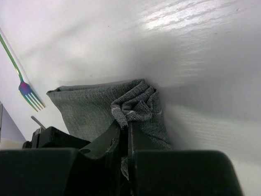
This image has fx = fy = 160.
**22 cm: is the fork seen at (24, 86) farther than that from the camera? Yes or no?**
yes

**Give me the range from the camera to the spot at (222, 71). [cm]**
10.9

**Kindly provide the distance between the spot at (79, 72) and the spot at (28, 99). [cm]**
19.6

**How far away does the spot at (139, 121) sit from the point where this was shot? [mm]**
138

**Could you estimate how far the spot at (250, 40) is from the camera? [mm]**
93

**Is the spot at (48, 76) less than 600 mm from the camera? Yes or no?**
yes

